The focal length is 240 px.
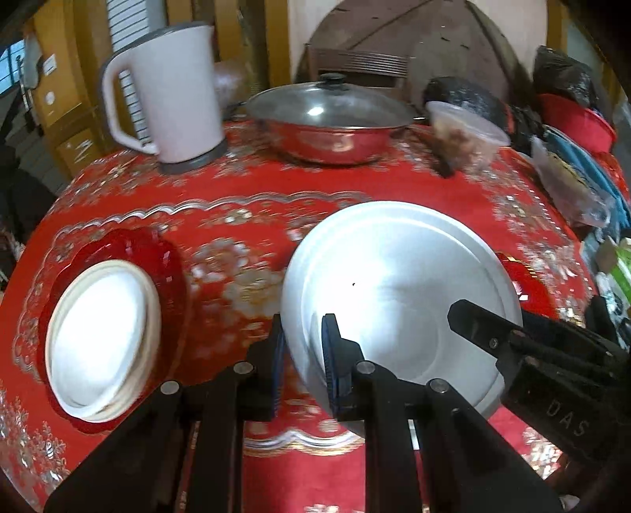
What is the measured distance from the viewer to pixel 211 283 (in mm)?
220

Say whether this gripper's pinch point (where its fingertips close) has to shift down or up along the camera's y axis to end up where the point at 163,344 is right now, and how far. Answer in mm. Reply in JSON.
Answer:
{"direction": "down", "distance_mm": 24}

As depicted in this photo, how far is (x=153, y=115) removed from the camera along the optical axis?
27.0cm

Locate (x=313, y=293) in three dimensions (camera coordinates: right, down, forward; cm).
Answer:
(0.6, 1.8, 13.0)

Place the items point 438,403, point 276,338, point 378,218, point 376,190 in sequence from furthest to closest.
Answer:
point 376,190, point 378,218, point 276,338, point 438,403

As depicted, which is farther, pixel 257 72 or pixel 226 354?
pixel 257 72

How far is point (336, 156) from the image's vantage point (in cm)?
30.5

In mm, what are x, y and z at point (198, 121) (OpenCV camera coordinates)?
(-162, -213, 308)

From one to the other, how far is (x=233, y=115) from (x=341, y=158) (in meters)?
0.179

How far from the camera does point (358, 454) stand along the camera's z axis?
129 mm

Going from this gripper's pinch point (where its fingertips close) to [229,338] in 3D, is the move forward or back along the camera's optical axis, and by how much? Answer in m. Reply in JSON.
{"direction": "forward", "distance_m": 0.056}

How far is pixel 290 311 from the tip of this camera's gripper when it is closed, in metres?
0.022

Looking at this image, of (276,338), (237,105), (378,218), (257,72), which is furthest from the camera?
(257,72)

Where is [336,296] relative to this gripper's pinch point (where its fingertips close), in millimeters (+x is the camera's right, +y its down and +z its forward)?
(22, -10, 26)

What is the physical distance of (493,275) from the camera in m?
0.128

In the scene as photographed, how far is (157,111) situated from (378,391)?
1.337ft

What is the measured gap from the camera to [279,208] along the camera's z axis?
0.282 metres

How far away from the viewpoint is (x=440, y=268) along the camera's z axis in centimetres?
16.1

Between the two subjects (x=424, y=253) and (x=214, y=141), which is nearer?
(x=424, y=253)

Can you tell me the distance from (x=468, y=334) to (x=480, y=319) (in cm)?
1.0

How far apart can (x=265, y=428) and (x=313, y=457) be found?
41mm

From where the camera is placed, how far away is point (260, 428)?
0.143 meters

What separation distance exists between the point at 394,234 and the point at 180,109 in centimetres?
33.9

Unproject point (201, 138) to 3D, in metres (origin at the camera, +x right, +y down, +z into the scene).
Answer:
(-0.163, -0.192, 0.332)

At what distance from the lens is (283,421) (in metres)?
0.147

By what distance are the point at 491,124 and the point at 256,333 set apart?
53.5cm

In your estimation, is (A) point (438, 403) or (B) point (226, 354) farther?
(B) point (226, 354)
